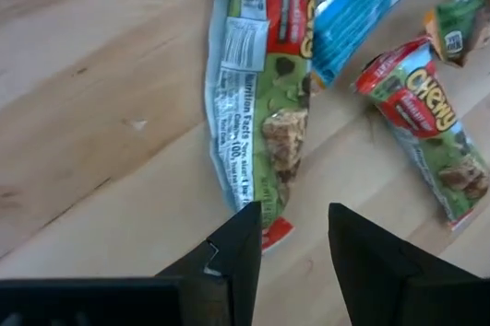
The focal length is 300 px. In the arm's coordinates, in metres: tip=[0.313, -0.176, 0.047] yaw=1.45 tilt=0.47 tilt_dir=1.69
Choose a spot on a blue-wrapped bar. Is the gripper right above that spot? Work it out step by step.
Blue-wrapped bar: pixel (347, 31)
Where the gripper would land: (278, 203)
Offset right in the picture ~ 0.035 m
Offset up in the picture ~ 0.069 m
Picture right, in the arm's axes = (cos(yaw), sin(yaw)) = (cos(1.45), sin(1.45)) = (0.121, 0.993)
Picture up, in the arm's axes = (-sin(yaw), cos(yaw)) = (-0.993, 0.121)
Move = offset right * picture right + offset up * picture up = 0.035 * (0.121, 0.993) + 0.069 * (-0.993, 0.121) = (-0.064, 0.043) m
Target = tip + move = (0.313, -0.176) + (-0.064, 0.043) = (0.249, -0.133) m
Length of the move = sqrt((-0.064)**2 + 0.043**2) = 0.077 m
Lined up (within 0.02 m)? 0.077 >= 0.02, so no
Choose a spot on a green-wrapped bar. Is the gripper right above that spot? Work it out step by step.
Green-wrapped bar: pixel (472, 21)
Where the gripper would land: (278, 203)
Offset right in the picture ~ 0.102 m
Offset up in the picture ~ 0.077 m
Picture right, in the arm's axes = (cos(yaw), sin(yaw)) = (cos(1.45), sin(1.45)) = (0.121, 0.993)
Picture up, in the arm's axes = (-sin(yaw), cos(yaw)) = (-0.993, 0.121)
Move = offset right * picture right + offset up * picture up = 0.102 * (0.121, 0.993) + 0.077 * (-0.993, 0.121) = (-0.064, 0.111) m
Target = tip + move = (0.313, -0.176) + (-0.064, 0.111) = (0.249, -0.065) m
Length of the move = sqrt((-0.064)**2 + 0.111**2) = 0.128 m
Lined up (within 0.02 m)? 0.128 >= 0.02, so no
